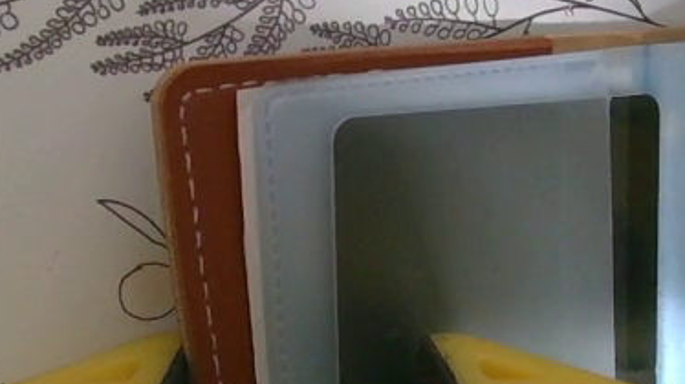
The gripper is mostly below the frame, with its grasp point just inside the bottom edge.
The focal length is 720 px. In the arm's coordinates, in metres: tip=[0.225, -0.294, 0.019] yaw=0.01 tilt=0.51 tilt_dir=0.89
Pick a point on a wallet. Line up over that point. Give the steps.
Wallet: at (590, 200)
Going straight down, the gripper lands at: (314, 366)
Offset right in the picture ≈ 0.039 m
Offset up in the picture ≈ 0.021 m
Picture right, in the arm's axes = (cos(yaw), sin(yaw)) = (cos(0.01), sin(0.01)) = (1.000, 0.010)
Picture up, in the arm's axes = (-sin(yaw), cos(yaw)) = (-0.010, 1.000)
Move = offset right * picture right + offset up * picture up = 0.039 * (1.000, 0.010) + 0.021 * (-0.010, 1.000) = (0.039, 0.021) m
Target = tip + move = (0.225, -0.294) + (0.039, 0.021) = (0.264, -0.273) m
Length of the move = sqrt(0.039^2 + 0.021^2) = 0.044 m
Lined up before moving (within 0.02 m)? 0.044 >= 0.02, so no
